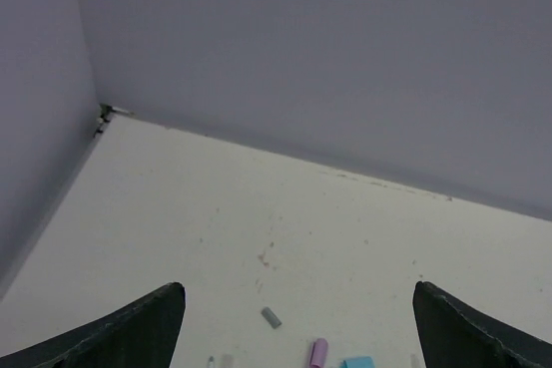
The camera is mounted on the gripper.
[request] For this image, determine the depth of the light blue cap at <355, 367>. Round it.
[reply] That's 51 cm.
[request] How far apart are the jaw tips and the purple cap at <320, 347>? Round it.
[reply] Looks like 39 cm.
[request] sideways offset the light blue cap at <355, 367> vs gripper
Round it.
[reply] Estimate: 5 cm to the right.
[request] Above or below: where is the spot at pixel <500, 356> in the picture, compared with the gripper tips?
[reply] The spot at pixel <500, 356> appears below the gripper tips in the picture.
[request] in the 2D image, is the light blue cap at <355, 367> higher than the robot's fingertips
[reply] No.
